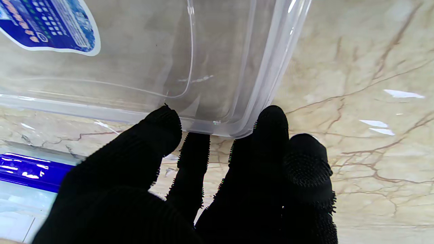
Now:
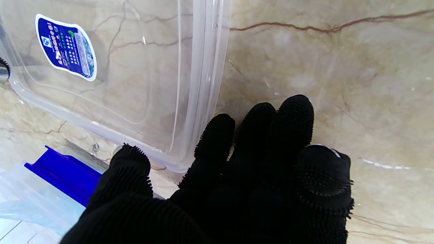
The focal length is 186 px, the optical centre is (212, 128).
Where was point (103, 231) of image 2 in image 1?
on the gripper
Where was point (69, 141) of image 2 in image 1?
[7, 140]
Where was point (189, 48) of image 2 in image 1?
out of view
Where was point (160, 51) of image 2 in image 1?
out of view
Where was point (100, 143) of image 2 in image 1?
[25, 134]
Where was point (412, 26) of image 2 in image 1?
out of view
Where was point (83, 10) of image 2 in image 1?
out of view
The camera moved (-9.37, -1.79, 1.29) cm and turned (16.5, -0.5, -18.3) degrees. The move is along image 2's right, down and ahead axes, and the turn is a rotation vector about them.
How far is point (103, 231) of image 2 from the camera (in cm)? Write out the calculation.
In image 1: it moves with the camera, so can't triangulate
Depth ≈ 4.6 cm
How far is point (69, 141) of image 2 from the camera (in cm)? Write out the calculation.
In image 1: (7, 140)
Lens distortion: too large to triangulate
Depth ≈ 22.2 cm
